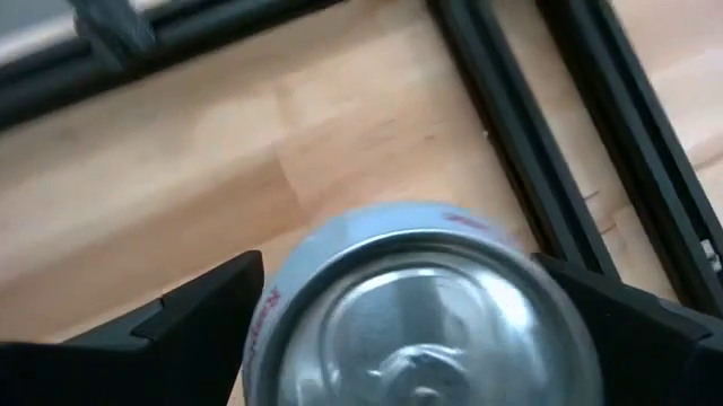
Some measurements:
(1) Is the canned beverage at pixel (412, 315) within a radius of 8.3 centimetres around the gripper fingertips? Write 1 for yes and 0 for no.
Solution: 1
